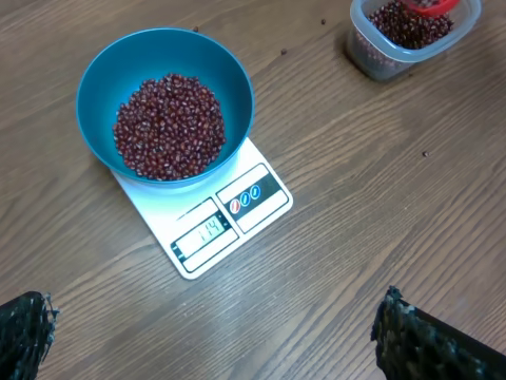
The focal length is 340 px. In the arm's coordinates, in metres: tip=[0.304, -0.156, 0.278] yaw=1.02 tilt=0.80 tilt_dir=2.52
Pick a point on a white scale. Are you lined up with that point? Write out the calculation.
White scale: at (205, 216)
Going straight down, the gripper lands at: (196, 312)
Gap right in the picture ≈ 0.007 m
Gap up in the picture ≈ 0.099 m
Picture right, in the arm's axes = (cos(yaw), sin(yaw)) = (cos(1.02), sin(1.02)) = (0.523, 0.852)
Picture up, in the arm's axes = (-sin(yaw), cos(yaw)) = (-0.852, 0.523)
Move = gap right × picture right + gap up × picture up = 0.007 × (0.523, 0.852) + 0.099 × (-0.852, 0.523) = (-0.081, 0.058) m
Goal = tip + move = (0.304, -0.156) + (-0.081, 0.058) = (0.223, -0.098) m
Length of the move = √((-0.081)² + 0.058²) = 0.100 m
Lined up (within 0.02 m)? 0.100 ≥ 0.02, so no
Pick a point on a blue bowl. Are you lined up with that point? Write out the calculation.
Blue bowl: at (153, 53)
Going straight down, the gripper lands at: (196, 312)
Gap right in the picture ≈ -0.054 m
Gap up in the picture ≈ 0.262 m
Picture right, in the arm's axes = (cos(yaw), sin(yaw)) = (cos(1.02), sin(1.02)) = (0.523, 0.852)
Picture up, in the arm's axes = (-sin(yaw), cos(yaw)) = (-0.852, 0.523)
Move = gap right × picture right + gap up × picture up = -0.054 × (0.523, 0.852) + 0.262 × (-0.852, 0.523) = (-0.251, 0.091) m
Goal = tip + move = (0.304, -0.156) + (-0.251, 0.091) = (0.053, -0.065) m
Length of the move = √((-0.251)² + 0.091²) = 0.267 m
Lined up (within 0.02 m)? 0.267 ≥ 0.02, so no
